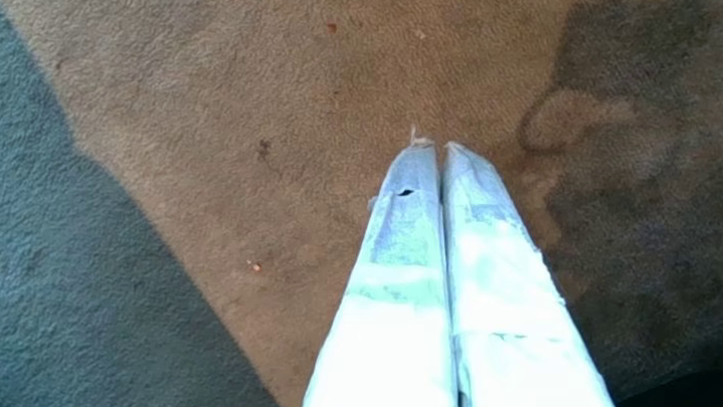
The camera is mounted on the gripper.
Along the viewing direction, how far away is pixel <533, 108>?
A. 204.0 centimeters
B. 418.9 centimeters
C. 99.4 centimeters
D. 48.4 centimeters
D

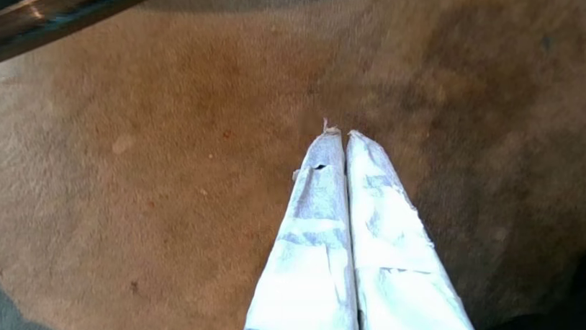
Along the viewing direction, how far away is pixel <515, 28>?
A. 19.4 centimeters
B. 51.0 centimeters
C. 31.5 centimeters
B

